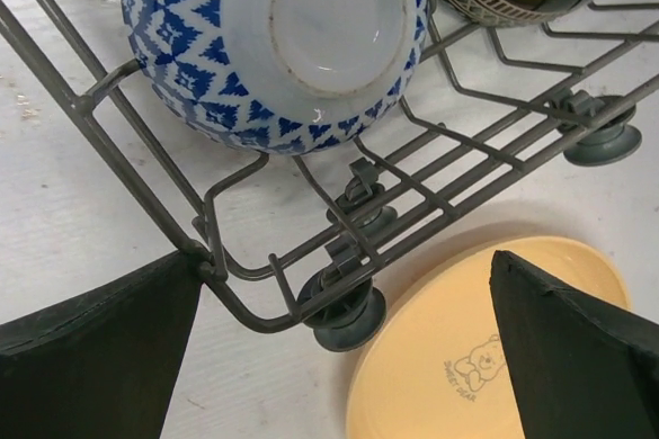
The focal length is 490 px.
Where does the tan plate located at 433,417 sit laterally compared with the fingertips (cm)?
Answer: 5.1 cm to the right
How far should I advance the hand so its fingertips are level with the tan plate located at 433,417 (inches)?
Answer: 0.5 in
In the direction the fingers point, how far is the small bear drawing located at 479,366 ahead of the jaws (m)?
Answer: 0.037 m
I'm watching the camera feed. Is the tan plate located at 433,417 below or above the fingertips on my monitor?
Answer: Below
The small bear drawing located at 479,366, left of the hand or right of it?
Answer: Right
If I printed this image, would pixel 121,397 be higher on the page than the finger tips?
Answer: No
